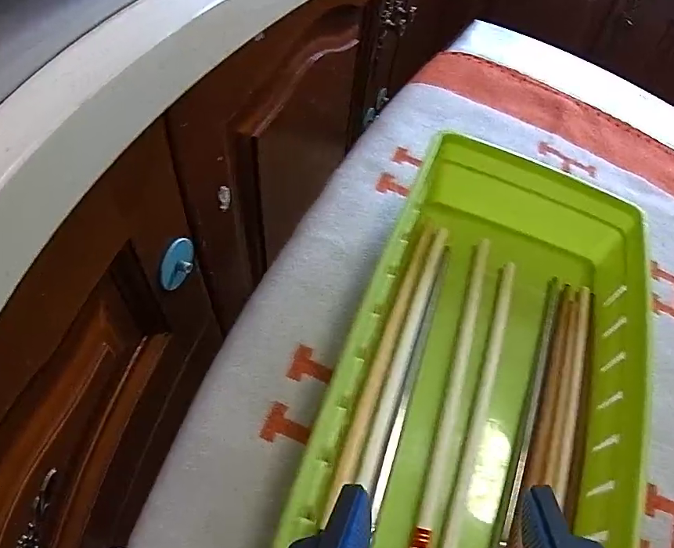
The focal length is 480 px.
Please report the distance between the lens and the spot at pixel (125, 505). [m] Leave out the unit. 0.315
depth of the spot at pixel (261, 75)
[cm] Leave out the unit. 33.9
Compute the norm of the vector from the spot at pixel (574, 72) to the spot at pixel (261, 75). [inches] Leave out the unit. 11.7
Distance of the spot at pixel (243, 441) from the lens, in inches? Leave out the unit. 7.3
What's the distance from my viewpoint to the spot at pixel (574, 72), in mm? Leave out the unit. 412
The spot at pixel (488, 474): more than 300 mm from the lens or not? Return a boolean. false
